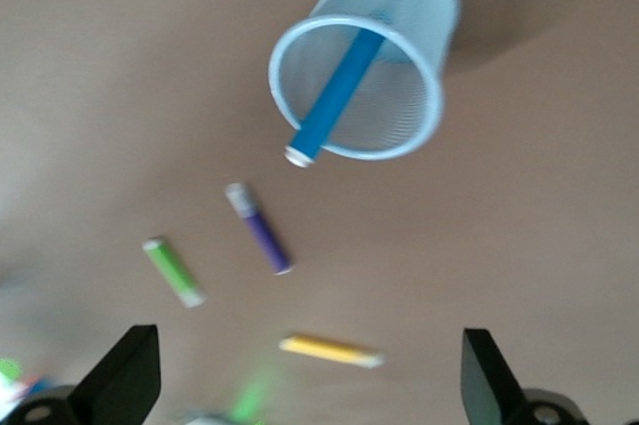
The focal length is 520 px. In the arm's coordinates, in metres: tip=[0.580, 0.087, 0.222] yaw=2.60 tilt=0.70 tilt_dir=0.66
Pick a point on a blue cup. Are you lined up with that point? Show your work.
Blue cup: pixel (367, 56)
Where the gripper would land if lowered vertically: (432, 7)
Gap right in the picture: about -0.026 m
Gap up in the picture: about -0.002 m
Picture right, in the arm's axes = (cos(yaw), sin(yaw)) = (cos(2.60), sin(2.60)) = (-0.857, 0.516)
Picture up, in the arm's axes = (-sin(yaw), cos(yaw)) = (-0.516, -0.857)
Move = gap right * picture right + gap up * picture up = -0.026 * (-0.857, 0.516) + (-0.002) * (-0.516, -0.857) = (0.023, -0.012) m
Goal = tip + move = (0.580, 0.087) + (0.023, -0.012) = (0.603, 0.075) m
Distance to move = sqrt(0.023^2 + (-0.012)^2) = 0.026 m
Lined up (within 0.02 m)? 0.026 >= 0.02, so no
